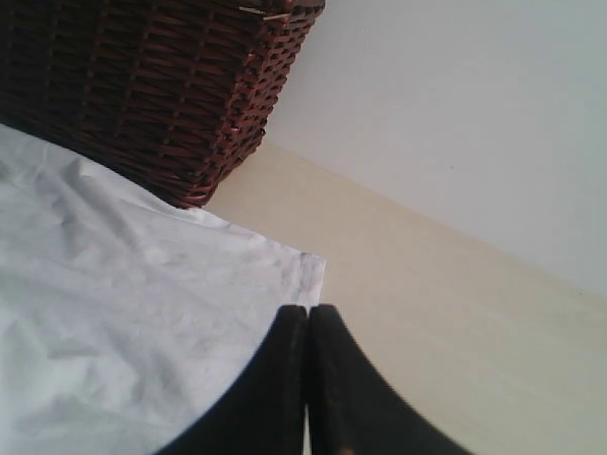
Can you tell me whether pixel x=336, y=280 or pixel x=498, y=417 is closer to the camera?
pixel x=498, y=417

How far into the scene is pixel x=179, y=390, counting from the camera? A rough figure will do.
32 centimetres

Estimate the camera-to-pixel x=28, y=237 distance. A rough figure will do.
36 centimetres

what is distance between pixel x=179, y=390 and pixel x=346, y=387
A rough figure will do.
26 centimetres

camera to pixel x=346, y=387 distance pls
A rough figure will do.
8 centimetres

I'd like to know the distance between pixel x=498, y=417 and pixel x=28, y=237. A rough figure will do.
39 centimetres

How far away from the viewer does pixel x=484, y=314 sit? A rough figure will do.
54 centimetres

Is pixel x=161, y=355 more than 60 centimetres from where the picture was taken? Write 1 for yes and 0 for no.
0

